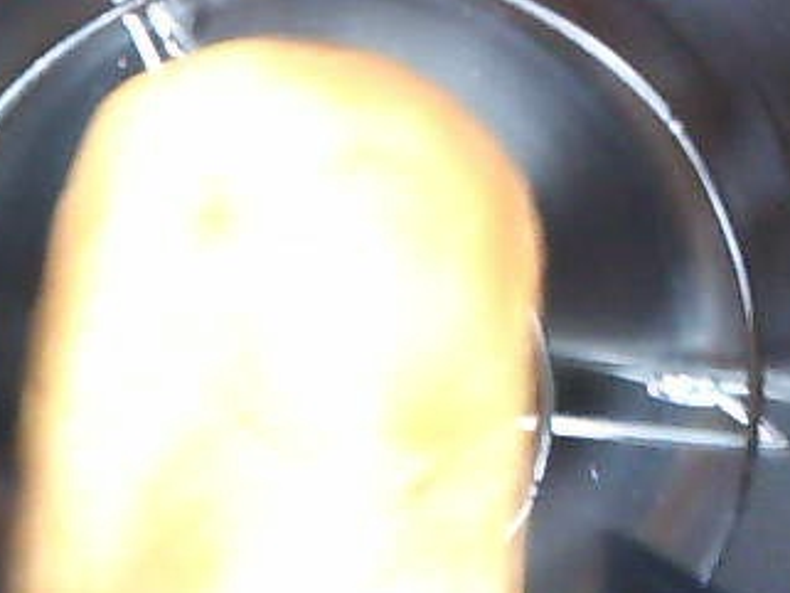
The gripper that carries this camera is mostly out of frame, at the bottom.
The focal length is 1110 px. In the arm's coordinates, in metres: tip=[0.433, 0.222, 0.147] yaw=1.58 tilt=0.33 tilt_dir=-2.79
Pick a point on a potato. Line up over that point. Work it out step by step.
Potato: pixel (276, 463)
Where the gripper would land: (267, 575)
Gap right in the image ≈ 0.003 m
Gap up in the image ≈ 0.018 m
Image right, in the arm's axes = (cos(yaw), sin(yaw)) = (cos(1.58), sin(1.58)) = (-0.009, 1.000)
Image up, in the arm's axes = (-sin(yaw), cos(yaw)) = (-1.000, -0.009)
Move = gap right · image right + gap up · image up = 0.003 · (-0.009, 1.000) + 0.018 · (-1.000, -0.009) = (-0.018, 0.003) m
Goal = tip + move = (0.433, 0.222) + (-0.018, 0.003) = (0.415, 0.225) m
Distance to move = √((-0.018)² + 0.003²) = 0.018 m
Lined up before the move (within 0.02 m)? 0.018 < 0.02, so yes
